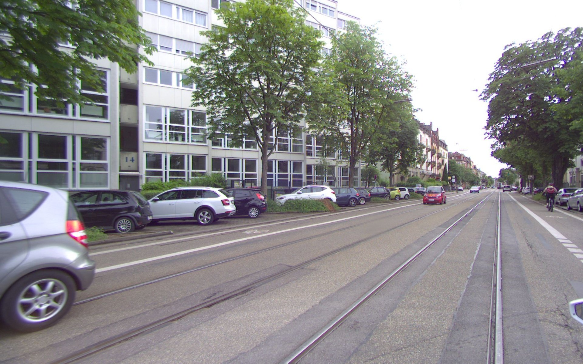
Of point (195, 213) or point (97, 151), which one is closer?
point (195, 213)

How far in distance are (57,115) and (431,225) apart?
1880 cm

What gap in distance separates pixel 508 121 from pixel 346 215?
31386 mm

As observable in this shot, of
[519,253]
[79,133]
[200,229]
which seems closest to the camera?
[519,253]

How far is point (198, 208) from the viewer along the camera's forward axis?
39.7 feet

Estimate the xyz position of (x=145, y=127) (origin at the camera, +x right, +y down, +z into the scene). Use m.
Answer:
(-12.69, -4.69, 25.67)

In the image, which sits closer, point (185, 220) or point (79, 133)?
point (185, 220)

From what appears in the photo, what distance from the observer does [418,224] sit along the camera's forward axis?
10654 mm

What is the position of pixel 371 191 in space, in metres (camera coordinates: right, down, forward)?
(6.73, 0.59, 25.92)

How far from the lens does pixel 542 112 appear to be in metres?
30.2

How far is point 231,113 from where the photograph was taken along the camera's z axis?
15.8 metres

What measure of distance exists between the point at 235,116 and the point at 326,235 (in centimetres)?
988

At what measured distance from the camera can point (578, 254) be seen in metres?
6.23

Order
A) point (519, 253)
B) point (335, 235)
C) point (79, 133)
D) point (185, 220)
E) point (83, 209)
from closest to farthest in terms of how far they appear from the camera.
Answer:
point (83, 209) < point (519, 253) < point (335, 235) < point (185, 220) < point (79, 133)

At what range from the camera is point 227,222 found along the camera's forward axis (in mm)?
11964

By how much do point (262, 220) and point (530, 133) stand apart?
33.7m

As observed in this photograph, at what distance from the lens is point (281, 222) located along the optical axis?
11.8 meters

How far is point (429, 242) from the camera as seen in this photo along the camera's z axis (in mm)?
7467

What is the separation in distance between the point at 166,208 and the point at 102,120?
8.67m

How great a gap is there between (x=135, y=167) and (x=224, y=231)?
1913 cm

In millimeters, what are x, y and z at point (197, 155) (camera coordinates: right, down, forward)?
(-9692, -2766, 29982)

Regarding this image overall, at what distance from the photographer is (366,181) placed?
46.7m

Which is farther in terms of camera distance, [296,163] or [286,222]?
[296,163]
